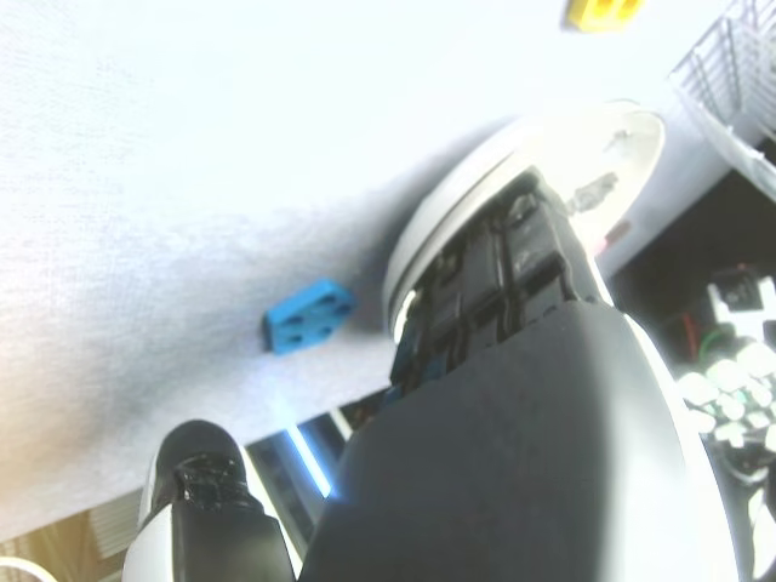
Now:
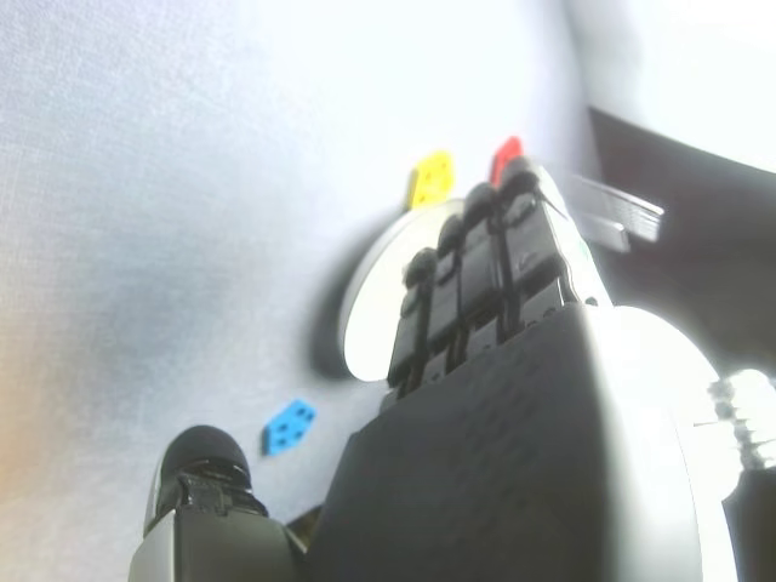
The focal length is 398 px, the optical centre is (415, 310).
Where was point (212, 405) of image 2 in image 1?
[131, 271]
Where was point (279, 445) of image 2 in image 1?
[291, 342]
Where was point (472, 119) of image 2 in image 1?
out of view
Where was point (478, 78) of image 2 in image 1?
out of view
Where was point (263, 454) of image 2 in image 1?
[265, 350]
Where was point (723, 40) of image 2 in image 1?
out of view
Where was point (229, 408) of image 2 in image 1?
[179, 279]
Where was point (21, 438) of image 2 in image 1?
out of view
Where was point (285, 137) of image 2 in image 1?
out of view
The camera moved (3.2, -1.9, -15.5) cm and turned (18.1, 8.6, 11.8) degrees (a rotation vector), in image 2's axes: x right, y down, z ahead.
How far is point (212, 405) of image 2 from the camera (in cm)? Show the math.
Same point in image 1: (131, 271)
Lens distortion: small
Without the rotation = (131, 271) rotated by (-18.1, -8.6, -11.8) degrees = (24, 479)
Parallax in x = 24 - 212 = -188 px
Pixels from centre = 24 - 415 = -391 px
Depth = (focal length × move right - pixels from centre × move ahead) / parallax = (398 × 3.2 - (-391) × (-15.5)) / (-188) = (1273.6 - 6060.5) / (-188) = -4786.9 / (-188) = 25.5 cm
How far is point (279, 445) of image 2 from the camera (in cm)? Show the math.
Same point in image 1: (291, 342)
Lens distortion: small
Without the rotation = (291, 342) rotated by (-18.1, -8.6, -11.8) degrees = (231, 519)
Parallax in y = 519 - 445 = 74 px
Pixels from centre = 519 - 310 = 209 px
Depth = (focal length × move down - pixels from centre × move ahead) / parallax = (398 × (-1.9) - 209 × (-15.5)) / 74 = (-756.2 - (-3239.5)) / 74 = 2483.3 / 74 = 33.6 cm
